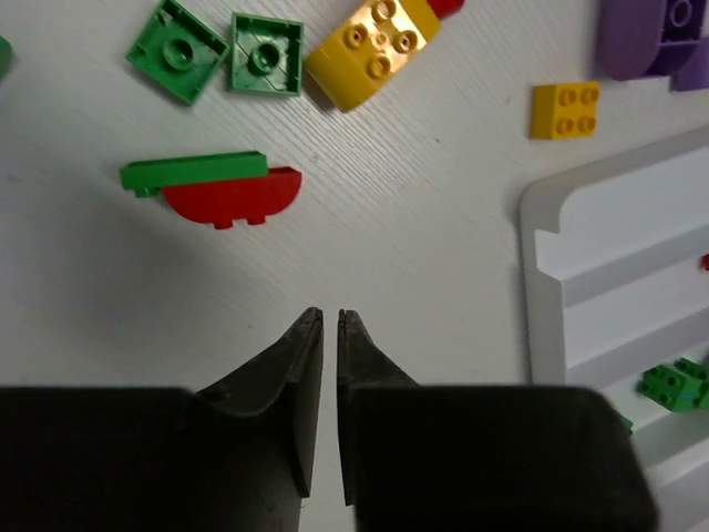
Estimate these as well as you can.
- 3D distance between the flat green plate near x=195, y=171 and the rounded yellow brick near x=372, y=50 (mm): 96
- less depth (the rounded yellow brick near x=372, y=50 vs the small yellow brick near x=562, y=109): rounded yellow brick
- lens-to-flat green plate near x=195, y=171 distance (mm): 194
- gripper opening for the small yellow brick near x=562, y=109 (mm): 38
